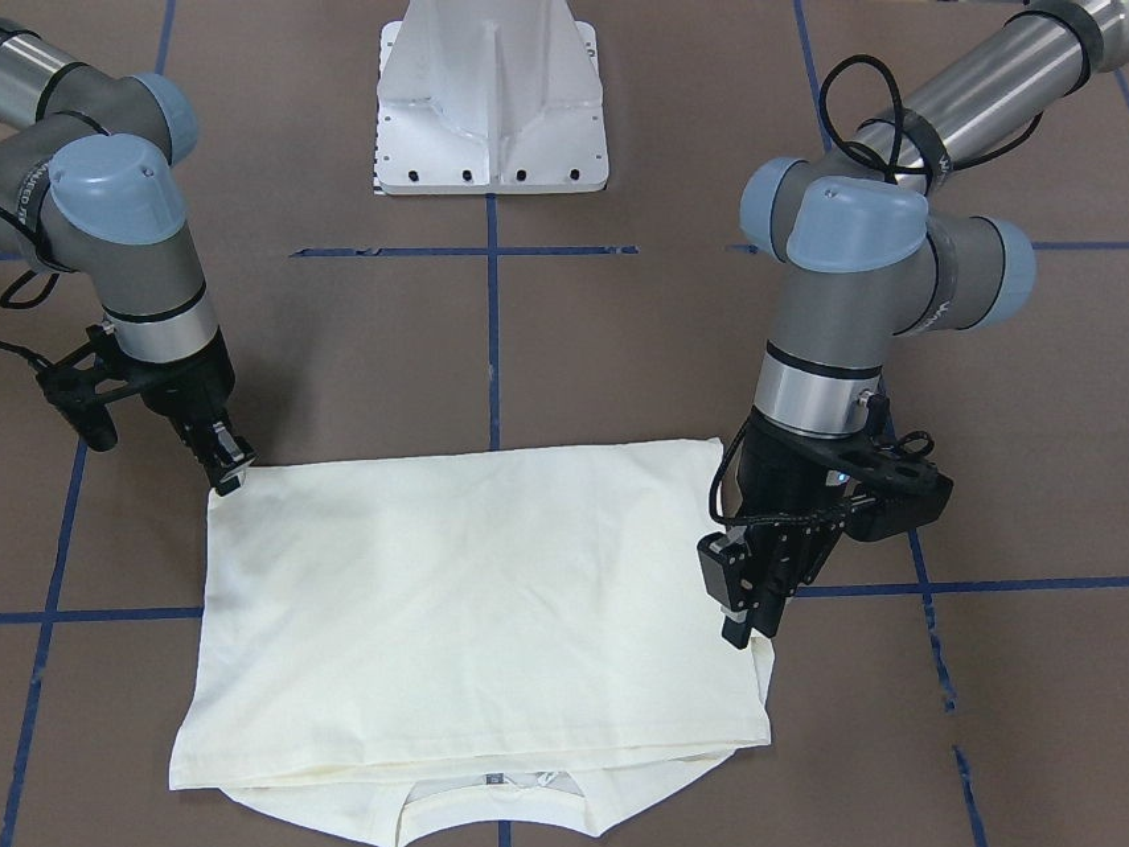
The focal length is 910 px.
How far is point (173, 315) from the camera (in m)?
0.665
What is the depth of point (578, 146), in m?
1.063
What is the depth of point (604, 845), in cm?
75.1
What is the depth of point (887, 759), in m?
0.790
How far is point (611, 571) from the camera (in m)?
0.830
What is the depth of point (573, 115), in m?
1.073
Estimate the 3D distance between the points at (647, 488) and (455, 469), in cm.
18.3
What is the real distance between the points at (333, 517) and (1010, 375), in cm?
71.1
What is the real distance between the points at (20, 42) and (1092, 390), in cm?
104.8
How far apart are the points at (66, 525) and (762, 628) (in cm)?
63.4
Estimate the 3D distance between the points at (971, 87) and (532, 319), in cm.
45.4
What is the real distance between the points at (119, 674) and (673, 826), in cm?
49.2
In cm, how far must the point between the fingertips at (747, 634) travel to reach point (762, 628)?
1.4
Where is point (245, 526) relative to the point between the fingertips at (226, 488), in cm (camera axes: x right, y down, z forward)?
2.4, 3.5, -1.8
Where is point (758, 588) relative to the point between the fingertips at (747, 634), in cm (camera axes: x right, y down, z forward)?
-0.1, -4.1, -4.4
